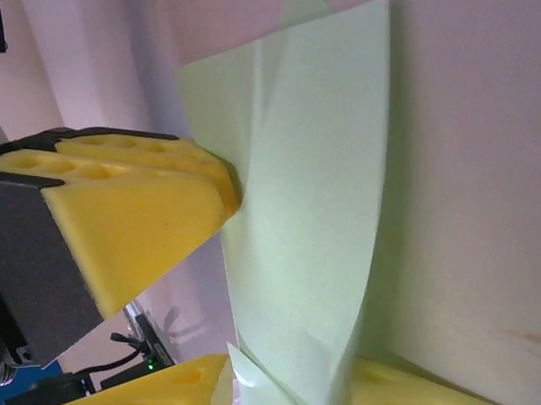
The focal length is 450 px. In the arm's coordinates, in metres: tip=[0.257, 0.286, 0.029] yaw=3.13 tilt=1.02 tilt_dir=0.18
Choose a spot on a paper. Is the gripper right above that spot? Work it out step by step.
Paper: at (298, 239)
Where the gripper would land: (338, 344)
Offset right in the picture ≈ -0.018 m
Offset up in the picture ≈ 0.018 m
Picture right, in the arm's axes = (cos(yaw), sin(yaw)) = (cos(3.13), sin(3.13)) = (-1.000, 0.012)
Picture up, in the arm's axes = (-sin(yaw), cos(yaw)) = (-0.012, -1.000)
Move = offset right × picture right + offset up × picture up = -0.018 × (-1.000, 0.012) + 0.018 × (-0.012, -1.000) = (0.018, -0.018) m
Target = tip + move = (0.257, 0.286) + (0.018, -0.018) = (0.275, 0.268) m
Length of the move = √(0.018² + (-0.018)²) = 0.025 m
Lined up (within 0.02 m)? 0.025 ≥ 0.02, so no
